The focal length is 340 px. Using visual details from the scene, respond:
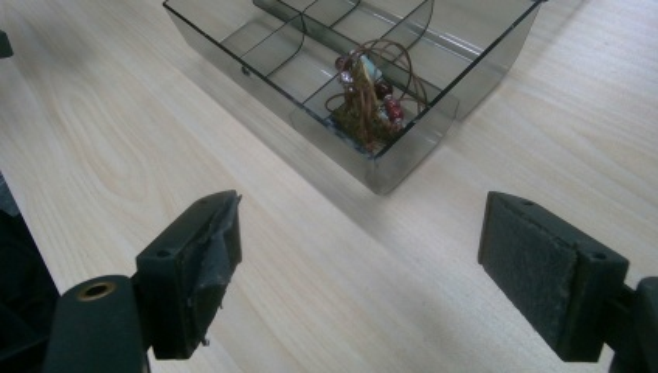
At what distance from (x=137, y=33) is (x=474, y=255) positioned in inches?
12.10

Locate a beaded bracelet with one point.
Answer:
[363,89]

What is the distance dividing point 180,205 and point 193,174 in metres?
0.021

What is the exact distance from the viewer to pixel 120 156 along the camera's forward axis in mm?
220

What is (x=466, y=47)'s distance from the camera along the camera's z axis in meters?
0.213

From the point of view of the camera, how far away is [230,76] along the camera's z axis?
218mm

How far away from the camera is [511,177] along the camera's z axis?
0.170 meters

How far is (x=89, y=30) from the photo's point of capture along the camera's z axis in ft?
0.975

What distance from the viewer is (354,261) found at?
0.163 metres

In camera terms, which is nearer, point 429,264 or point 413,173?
point 429,264

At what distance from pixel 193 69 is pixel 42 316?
224 millimetres

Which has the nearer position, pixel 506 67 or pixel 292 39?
pixel 506 67

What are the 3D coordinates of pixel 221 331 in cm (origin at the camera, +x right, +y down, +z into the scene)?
(-5.0, 6.8, 15.8)

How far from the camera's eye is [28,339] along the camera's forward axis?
0.247 metres

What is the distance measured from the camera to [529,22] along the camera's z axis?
6.60 inches

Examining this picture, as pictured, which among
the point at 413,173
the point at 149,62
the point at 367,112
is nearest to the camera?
the point at 367,112

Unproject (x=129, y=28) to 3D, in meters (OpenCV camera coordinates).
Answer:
(-0.171, -0.135, 0.288)

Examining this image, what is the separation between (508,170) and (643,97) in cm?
8.6
